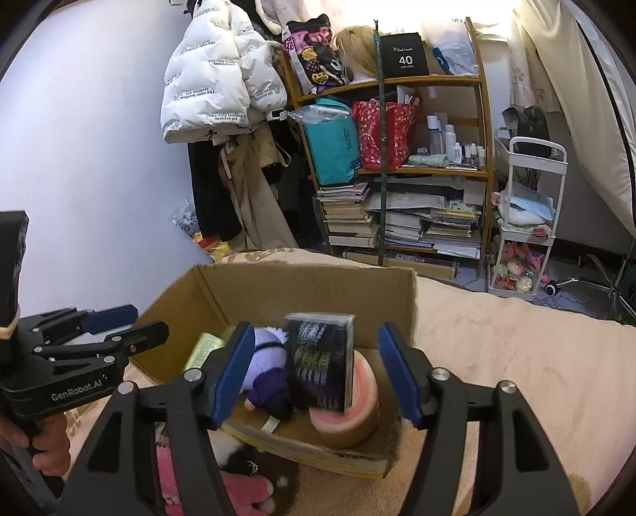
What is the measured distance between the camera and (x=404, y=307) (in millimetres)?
201

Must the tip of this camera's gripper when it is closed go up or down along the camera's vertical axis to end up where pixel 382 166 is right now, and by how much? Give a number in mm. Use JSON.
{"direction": "up", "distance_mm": 348}

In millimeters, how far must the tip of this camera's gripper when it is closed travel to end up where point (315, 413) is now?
71

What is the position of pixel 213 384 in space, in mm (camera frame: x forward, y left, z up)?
(68, 34, -39)

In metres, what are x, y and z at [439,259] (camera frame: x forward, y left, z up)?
(0.925, -0.509, 0.017)

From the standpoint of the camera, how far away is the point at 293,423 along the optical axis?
199mm

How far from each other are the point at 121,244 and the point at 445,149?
55.41 inches

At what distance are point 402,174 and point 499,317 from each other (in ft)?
2.295

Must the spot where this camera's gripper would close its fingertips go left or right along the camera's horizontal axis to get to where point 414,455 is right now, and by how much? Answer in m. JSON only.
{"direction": "right", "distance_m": 0.082}

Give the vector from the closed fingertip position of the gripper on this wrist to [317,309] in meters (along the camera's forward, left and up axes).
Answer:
(0.112, 0.000, -0.009)

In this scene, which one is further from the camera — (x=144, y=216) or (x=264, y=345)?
(x=144, y=216)

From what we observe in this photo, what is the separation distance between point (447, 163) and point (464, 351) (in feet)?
2.396

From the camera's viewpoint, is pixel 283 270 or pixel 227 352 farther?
pixel 283 270

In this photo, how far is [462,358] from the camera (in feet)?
0.700

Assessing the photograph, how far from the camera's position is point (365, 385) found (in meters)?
0.162

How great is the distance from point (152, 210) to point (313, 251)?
82.1 cm

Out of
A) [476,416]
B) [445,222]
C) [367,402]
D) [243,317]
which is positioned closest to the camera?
[476,416]

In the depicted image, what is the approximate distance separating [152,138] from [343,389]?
4.148ft

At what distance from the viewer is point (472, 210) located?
2.502ft

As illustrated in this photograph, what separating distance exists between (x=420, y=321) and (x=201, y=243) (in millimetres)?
1034

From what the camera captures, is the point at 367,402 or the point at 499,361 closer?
the point at 367,402

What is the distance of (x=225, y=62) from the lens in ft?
1.797

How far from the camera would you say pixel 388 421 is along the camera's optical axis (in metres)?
0.173

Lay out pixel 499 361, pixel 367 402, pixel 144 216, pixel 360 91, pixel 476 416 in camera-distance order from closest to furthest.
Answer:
1. pixel 476 416
2. pixel 367 402
3. pixel 499 361
4. pixel 360 91
5. pixel 144 216

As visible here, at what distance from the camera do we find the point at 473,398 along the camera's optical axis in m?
0.061

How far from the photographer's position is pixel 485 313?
0.251 m

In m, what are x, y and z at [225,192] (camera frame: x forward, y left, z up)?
(0.947, 0.382, 0.297)
